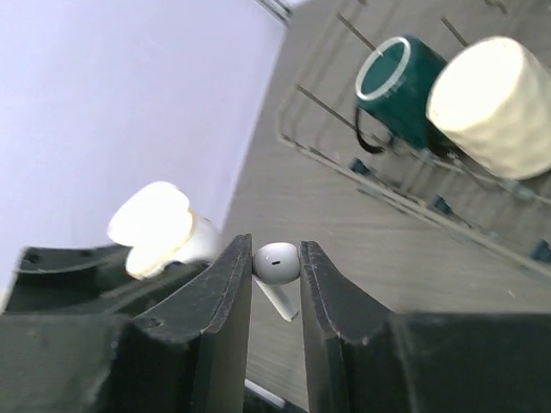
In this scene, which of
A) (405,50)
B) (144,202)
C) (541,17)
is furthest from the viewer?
(541,17)

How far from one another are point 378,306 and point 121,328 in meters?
0.062

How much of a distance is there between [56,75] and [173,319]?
0.693 meters

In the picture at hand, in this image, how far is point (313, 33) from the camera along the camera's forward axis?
0.756 meters

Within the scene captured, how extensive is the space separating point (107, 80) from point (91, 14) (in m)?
0.109

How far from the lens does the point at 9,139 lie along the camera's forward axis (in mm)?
611

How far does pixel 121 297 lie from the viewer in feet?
0.743

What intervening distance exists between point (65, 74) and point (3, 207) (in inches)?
8.91

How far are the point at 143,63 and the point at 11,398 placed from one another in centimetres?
78.2

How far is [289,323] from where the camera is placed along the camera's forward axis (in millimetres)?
540

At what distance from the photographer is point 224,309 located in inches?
3.52

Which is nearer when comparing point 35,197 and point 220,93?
point 35,197

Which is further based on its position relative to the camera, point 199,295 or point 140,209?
point 140,209

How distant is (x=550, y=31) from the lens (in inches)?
15.53

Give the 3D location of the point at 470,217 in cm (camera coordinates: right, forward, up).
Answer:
(19.0, 39.5, -1.1)

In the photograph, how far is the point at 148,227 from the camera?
8.85 inches

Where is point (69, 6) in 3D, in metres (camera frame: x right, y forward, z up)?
(-0.331, 0.660, 0.322)

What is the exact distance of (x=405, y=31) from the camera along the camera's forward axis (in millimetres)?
571

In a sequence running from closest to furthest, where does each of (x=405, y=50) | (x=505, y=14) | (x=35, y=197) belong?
(x=405, y=50), (x=505, y=14), (x=35, y=197)

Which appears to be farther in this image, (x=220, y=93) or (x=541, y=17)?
(x=220, y=93)

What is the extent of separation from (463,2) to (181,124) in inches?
19.84

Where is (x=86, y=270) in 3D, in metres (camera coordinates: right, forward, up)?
(-0.115, 0.251, -0.039)

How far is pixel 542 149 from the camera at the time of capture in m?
0.306
